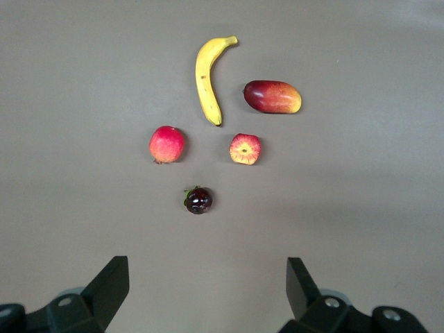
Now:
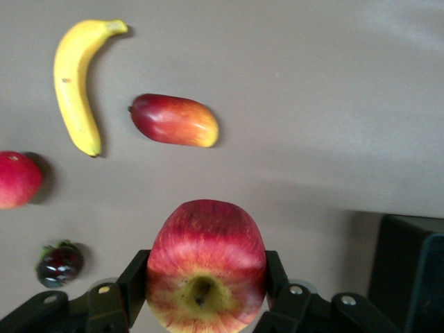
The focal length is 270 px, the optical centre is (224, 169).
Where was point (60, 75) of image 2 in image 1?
[199, 74]
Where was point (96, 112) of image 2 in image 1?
[217, 97]
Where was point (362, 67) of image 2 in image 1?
[399, 48]
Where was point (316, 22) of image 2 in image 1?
[363, 22]
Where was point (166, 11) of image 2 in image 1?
[261, 27]
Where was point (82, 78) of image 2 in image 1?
[210, 75]
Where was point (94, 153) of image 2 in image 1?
[219, 123]
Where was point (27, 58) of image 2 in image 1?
[172, 67]
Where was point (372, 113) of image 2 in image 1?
[409, 80]
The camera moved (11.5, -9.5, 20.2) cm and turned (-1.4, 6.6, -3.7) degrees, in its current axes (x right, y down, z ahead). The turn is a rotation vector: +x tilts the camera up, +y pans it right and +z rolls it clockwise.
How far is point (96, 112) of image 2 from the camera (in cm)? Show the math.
Match in image 1: (217, 97)
Lens distortion: small
Without the rotation = (217, 97) rotated by (1.4, -6.6, 3.7) degrees = (190, 88)
Parallax in x = 190 − 96 = 94 px
Pixels from centre = 190 − 224 = -34 px
Depth = (focal length × move right − pixels from centre × move ahead) ÷ parallax = (270 × 11.5 − (-34) × 20.2) ÷ 94 = (3105 − (-686.8)) ÷ 94 = 3791.8 ÷ 94 = 40.3 cm
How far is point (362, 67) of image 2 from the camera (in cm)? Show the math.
Match in image 1: (399, 48)
Lens distortion: small
Without the rotation = (399, 48) rotated by (1.4, -6.6, 3.7) degrees = (366, 58)
Parallax in y = 58 − 67 = -9 px, too small to triangulate
Depth by eye ≈ 39.0 cm
